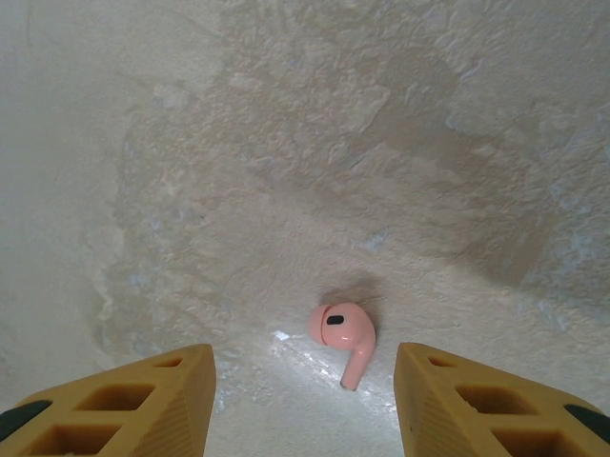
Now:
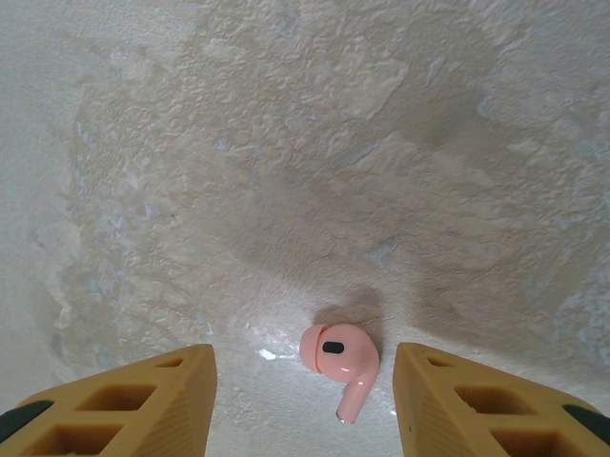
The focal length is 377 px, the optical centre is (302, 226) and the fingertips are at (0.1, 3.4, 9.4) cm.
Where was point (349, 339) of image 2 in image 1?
[348, 312]
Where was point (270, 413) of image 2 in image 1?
[284, 388]
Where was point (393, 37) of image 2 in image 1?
[377, 69]
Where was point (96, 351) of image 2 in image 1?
[133, 339]
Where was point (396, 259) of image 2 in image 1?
[386, 246]
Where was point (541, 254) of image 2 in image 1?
[503, 238]
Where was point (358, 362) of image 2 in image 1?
[356, 331]
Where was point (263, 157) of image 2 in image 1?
[277, 166]
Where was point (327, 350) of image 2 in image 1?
[330, 323]
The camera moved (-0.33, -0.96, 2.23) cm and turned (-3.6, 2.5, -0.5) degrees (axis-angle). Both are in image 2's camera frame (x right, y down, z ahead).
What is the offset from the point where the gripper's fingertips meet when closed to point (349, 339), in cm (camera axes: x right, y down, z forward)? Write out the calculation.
Same point in image 1: (348, 312)
Lens distortion: small
Corrected for the turn = (348, 312) rotated by (3.6, -2.5, 0.5) degrees = (330, 287)
Shift in y = 287 - 339 = -52 px
Pixels from centre = 287 - 226 = 61 px
Depth = (focal length × move down - pixels from centre × move ahead) / shift = (377 × (-0.96) - 61 × 2.23) / (-52) = (-361.92 - 136.03) / (-52) = -497.95 / (-52) = 9.6 cm
Right of the camera = (x - centre x) × depth / focal length = (349 - 302) × 9.6 / 377 = 1.2 cm
Down from the camera = (y - centre y) × depth / focal length = (339 - 226) × 9.6 / 377 = 2.9 cm
Offset = (right, down, depth) - fingertips = (1.2, 2.9, 9.6) - (0.1, 3.4, 9.4) = (1.1, -0.5, 0.2) cm
Between the fingers? yes
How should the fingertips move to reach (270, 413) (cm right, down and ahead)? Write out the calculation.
Same point in image 1: (284, 388)
Lens distortion: small
Corrected for the turn = (284, 388) rotated by (3.6, -2.5, 0.5) degrees = (267, 361)
Shift in y = 361 - 413 = -52 px
Pixels from centre = 361 - 226 = 135 px
Depth = (focal length × move down - pixels from centre × move ahead) / shift = (377 × (-0.96) - 135 × 2.23) / (-52) = (-361.92 - 301.05) / (-52) = -662.97 / (-52) = 12.7 cm
Right of the camera = (x - centre x) × depth / focal length = (270 - 302) × 12.7 / 377 = -1.1 cm
Down from the camera = (y - centre y) × depth / focal length = (413 - 226) × 12.7 / 377 = 6.3 cm
Offset = (right, down, depth) - fingertips = (-1.1, 6.3, 12.7) - (0.1, 3.4, 9.4) = (-1.2, 2.9, 3.3) cm
Between the fingers? no
